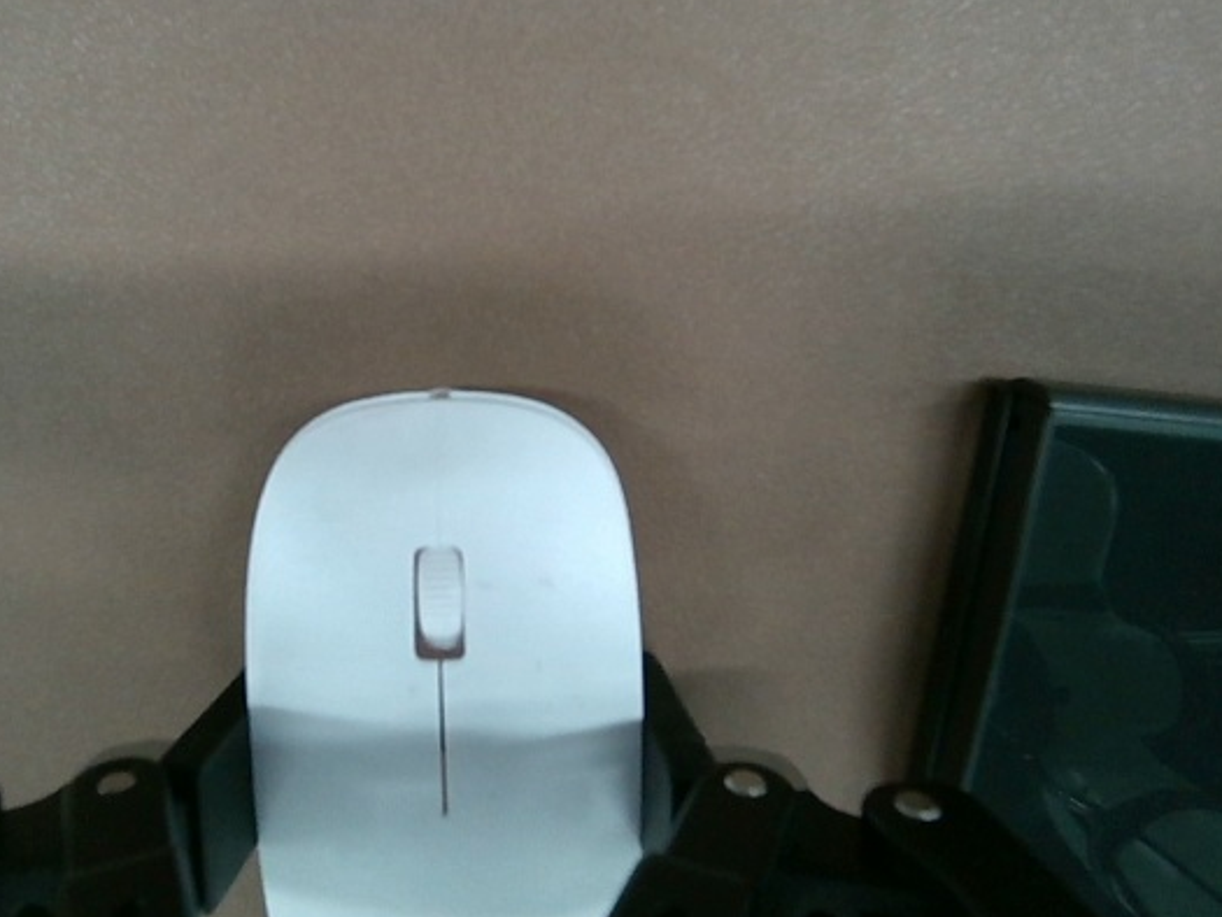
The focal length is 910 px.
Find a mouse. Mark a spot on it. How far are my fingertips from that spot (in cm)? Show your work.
Where the fingertips would meet: pixel (458, 732), depth ≈ 16.4 cm
Mouse: pixel (443, 613), depth ≈ 12.8 cm
Ahead = object depth - fingertip depth = 12.8 - 16.4 = -3.6 cm
Right of the fingertips ≈ 0.0 cm
Down from the fingertips ≈ -3.1 cm
Total distance = √(ahead² + right² + down²) = √((-3.6)² + 0.0² + (-3.1)²) = 4.8 cm
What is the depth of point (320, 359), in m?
0.14
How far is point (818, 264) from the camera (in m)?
0.13
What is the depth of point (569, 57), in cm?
12.9
